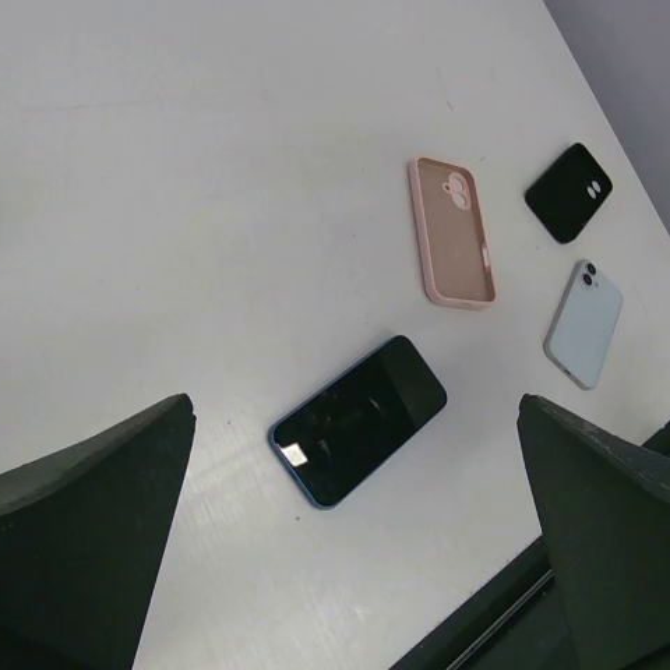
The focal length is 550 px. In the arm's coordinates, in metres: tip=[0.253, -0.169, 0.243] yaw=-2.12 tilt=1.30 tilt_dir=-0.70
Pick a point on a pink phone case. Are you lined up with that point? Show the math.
Pink phone case: pixel (455, 257)
Where the gripper would land if lowered vertically: (175, 491)
Gap right in the image ≈ 0.225 m
Gap up in the image ≈ 0.226 m
Image right, in the arm's axes = (cos(yaw), sin(yaw)) = (cos(-2.12), sin(-2.12)) = (-0.522, -0.853)
Image up, in the arm's axes = (-sin(yaw), cos(yaw)) = (0.853, -0.522)
Move = gap right × image right + gap up × image up = 0.225 × (-0.522, -0.853) + 0.226 × (0.853, -0.522) = (0.075, -0.310) m
Goal = tip + move = (0.253, -0.169) + (0.075, -0.310) = (0.328, -0.479) m
Distance to move = √(0.075² + (-0.310)²) = 0.319 m
Lined up (within 0.02 m)? 0.319 ≥ 0.02, so no
